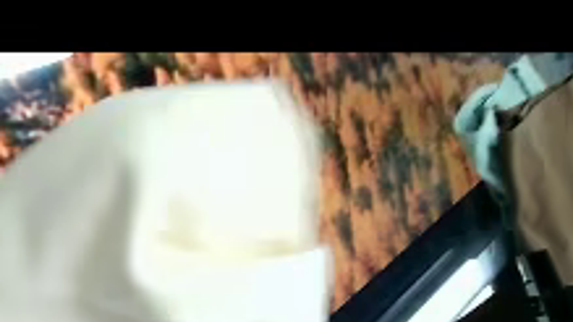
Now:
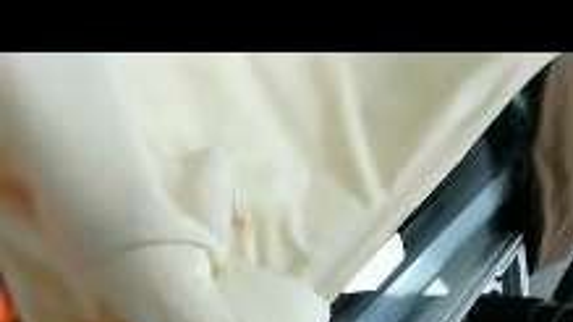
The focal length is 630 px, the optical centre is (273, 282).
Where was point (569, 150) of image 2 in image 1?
[568, 212]
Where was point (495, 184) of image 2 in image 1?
[488, 253]
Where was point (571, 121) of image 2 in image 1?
[567, 183]
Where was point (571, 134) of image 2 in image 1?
[569, 196]
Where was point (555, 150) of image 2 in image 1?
[552, 214]
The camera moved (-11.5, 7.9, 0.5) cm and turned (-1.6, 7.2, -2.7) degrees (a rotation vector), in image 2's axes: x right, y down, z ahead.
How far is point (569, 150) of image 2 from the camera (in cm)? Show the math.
In image 1: (568, 212)
Lens distortion: small
Without the rotation = (568, 212) rotated by (1.6, -7.2, 2.7) degrees = (480, 210)
Parallax in x = 480 - 569 = -89 px
Pixels from centre = 480 - 273 = 207 px
Depth = (focal length * move right - pixels from centre * move ahead) / parallax = (630 * (-11.5) - 207 * 0.5) / (-89) = (-7245 - 103.5) / (-89) = -7348.5 / (-89) = 82.6 cm
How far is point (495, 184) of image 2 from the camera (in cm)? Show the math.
In image 1: (488, 253)
Lens distortion: small
Without the rotation = (488, 253) rotated by (1.6, -7.2, 2.7) degrees = (405, 245)
Parallax in x = 405 - 495 = -90 px
Pixels from centre = 405 - 273 = 132 px
Depth = (focal length * move right - pixels from centre * move ahead) / parallax = (630 * (-11.5) - 132 * 0.5) / (-90) = (-7245 - 66) / (-90) = -7311 / (-90) = 81.2 cm
